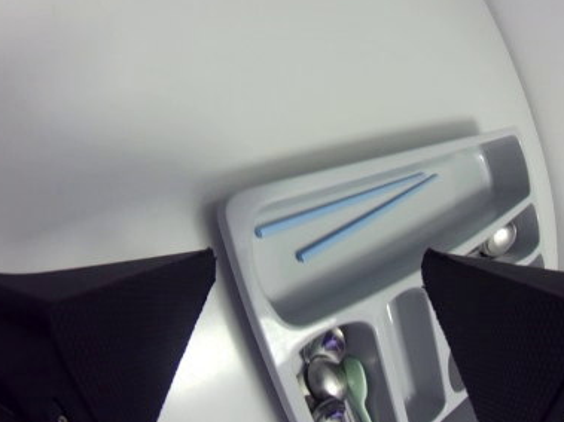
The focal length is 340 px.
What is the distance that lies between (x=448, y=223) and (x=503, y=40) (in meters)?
0.518

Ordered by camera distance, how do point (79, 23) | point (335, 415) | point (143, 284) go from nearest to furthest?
point (143, 284)
point (79, 23)
point (335, 415)

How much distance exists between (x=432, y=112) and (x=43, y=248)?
362 mm

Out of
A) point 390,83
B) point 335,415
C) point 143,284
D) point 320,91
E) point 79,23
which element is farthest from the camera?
point 390,83

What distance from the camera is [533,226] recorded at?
32.4 cm

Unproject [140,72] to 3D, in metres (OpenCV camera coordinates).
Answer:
(-0.091, -0.083, 0.186)

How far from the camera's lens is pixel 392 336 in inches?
9.60

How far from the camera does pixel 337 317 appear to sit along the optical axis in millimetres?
190

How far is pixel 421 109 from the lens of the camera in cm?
31.6

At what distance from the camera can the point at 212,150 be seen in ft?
0.674

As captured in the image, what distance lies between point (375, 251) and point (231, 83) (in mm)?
166

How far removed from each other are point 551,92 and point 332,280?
0.617 m

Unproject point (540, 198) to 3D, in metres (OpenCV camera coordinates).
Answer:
(0.462, -0.009, 0.480)

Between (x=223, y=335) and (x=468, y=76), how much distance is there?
0.432 metres

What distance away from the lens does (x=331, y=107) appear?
25.5 centimetres

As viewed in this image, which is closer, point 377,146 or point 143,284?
point 143,284

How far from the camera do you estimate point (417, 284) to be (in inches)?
8.58

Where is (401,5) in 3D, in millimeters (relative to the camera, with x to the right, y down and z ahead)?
(138, -246, 332)

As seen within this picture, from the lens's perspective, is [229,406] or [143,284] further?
[229,406]

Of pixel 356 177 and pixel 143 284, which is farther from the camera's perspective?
pixel 356 177

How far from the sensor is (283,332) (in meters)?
0.177

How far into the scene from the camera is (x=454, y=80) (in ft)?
1.197

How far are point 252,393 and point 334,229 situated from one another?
0.422 ft
